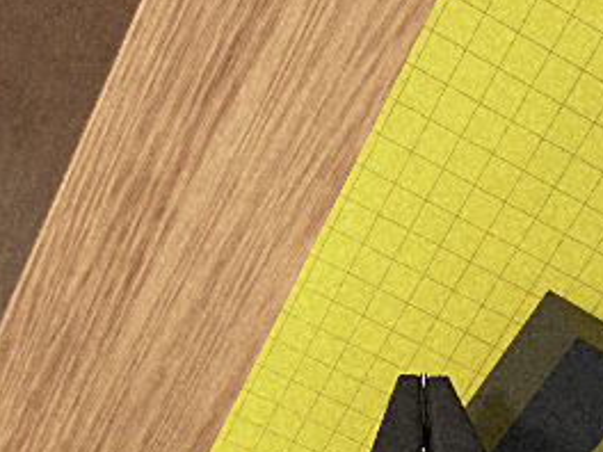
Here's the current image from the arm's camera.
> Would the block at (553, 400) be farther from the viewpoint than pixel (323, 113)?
no
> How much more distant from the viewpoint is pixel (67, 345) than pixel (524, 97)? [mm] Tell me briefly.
The extra depth of pixel (67, 345) over pixel (524, 97) is 50 millimetres.
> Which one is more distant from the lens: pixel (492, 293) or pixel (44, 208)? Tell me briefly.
Out of pixel (492, 293) and pixel (44, 208), the one further from the camera is pixel (44, 208).
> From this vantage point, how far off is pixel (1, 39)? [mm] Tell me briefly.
From the lens, pixel (1, 39) is about 806 millimetres away.
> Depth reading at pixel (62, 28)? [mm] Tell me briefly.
In this image, the depth of pixel (62, 28) is roughly 878 millimetres.
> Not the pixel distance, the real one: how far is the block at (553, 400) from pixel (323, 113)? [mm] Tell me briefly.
As the crow flies, the block at (553, 400) to pixel (323, 113) is 112 millimetres.
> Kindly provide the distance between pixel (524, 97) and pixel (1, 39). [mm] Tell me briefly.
Between pixel (524, 97) and pixel (1, 39), the distance is 756 millimetres.
